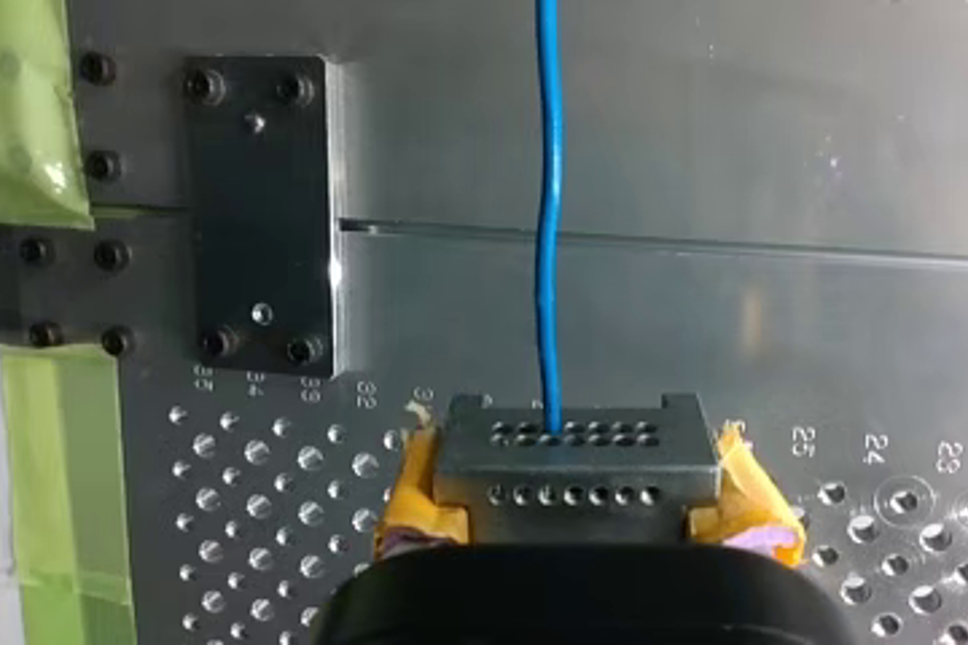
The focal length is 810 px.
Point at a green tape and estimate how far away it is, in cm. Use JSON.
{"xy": [36, 181], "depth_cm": 27.1}
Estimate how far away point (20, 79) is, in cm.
26.5
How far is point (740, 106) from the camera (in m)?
0.22
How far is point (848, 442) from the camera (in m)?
0.24
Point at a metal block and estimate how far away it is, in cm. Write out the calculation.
Position in the image: (256, 103)
Endpoints: (256, 57), (270, 369)
Size in the image = sqrt((270 - 256)^2 + (369 - 57)^2) = 312 px
True size ≈ 9.7 cm
Depth = focal length * true size / size in the image = 810 * 9.7 / 312 = 25.2 cm
